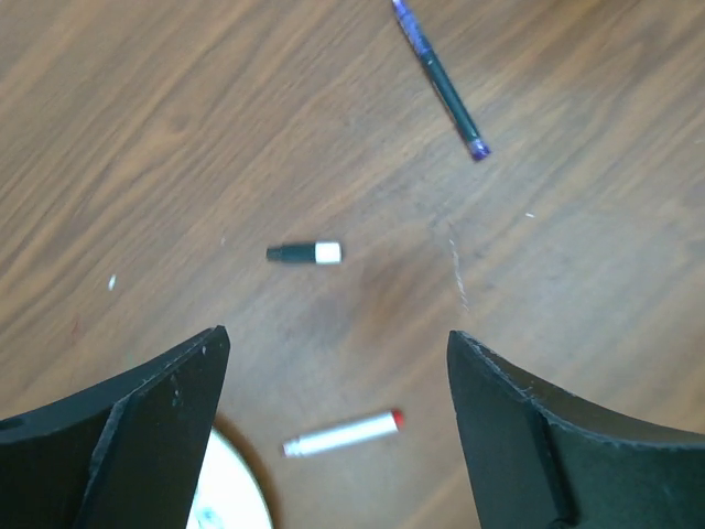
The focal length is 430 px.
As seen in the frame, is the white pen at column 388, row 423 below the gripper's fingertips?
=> yes
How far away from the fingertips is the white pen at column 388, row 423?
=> around 15.7 cm
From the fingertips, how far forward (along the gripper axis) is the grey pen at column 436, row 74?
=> around 19.0 cm
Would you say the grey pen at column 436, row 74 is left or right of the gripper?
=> right
